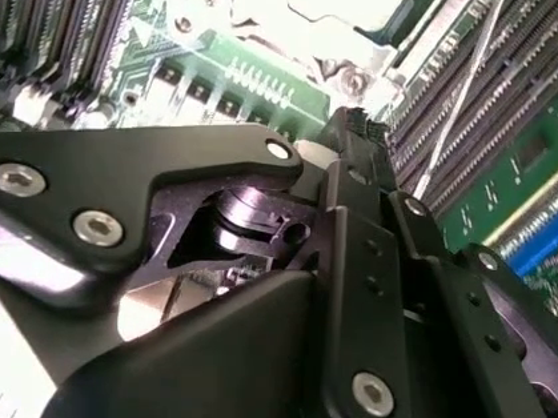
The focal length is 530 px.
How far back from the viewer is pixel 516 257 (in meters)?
0.190

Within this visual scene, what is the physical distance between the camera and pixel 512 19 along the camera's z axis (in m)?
0.143

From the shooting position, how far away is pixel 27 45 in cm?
16.4

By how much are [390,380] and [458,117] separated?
11.2 centimetres

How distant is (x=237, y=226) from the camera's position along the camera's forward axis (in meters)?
0.118

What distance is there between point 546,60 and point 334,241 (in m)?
0.097

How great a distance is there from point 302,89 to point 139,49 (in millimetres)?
51

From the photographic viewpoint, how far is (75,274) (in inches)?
2.73

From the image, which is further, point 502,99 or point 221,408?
point 502,99

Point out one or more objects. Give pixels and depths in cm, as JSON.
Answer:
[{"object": "thin metal locking lever", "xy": [488, 35], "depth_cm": 14.6}]

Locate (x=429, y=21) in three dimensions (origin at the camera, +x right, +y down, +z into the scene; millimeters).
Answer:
(42, -52, 147)

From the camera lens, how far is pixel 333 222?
0.102 meters

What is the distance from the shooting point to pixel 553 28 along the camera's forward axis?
143mm

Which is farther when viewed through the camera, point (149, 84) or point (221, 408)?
point (149, 84)

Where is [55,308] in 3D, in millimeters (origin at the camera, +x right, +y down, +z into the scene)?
(-30, 14, 73)

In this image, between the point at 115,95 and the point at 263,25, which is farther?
the point at 115,95

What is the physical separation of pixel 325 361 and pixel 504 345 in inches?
1.51

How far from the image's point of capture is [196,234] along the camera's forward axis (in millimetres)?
115
